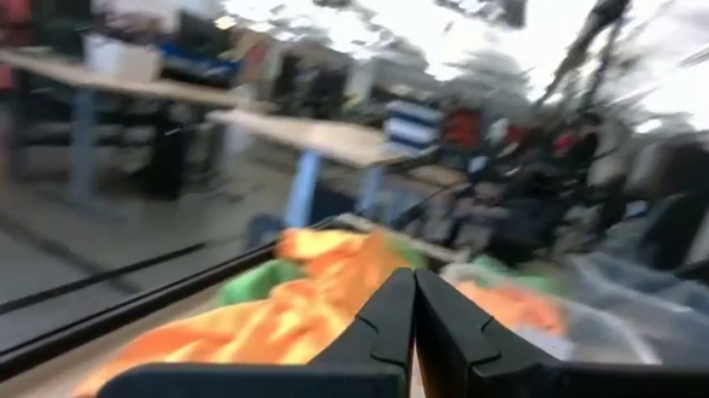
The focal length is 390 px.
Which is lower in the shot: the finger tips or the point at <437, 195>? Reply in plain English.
In the shot, the finger tips appear lower than the point at <437, 195>.
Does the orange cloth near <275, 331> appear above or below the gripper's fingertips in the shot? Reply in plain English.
In the shot, the orange cloth near <275, 331> is below the gripper's fingertips.
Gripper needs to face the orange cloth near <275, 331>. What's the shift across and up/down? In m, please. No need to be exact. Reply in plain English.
Shift it 0.12 metres to the left and 0.20 metres down.
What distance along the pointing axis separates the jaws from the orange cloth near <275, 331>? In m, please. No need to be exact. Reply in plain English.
0.25 metres from the fingertips.
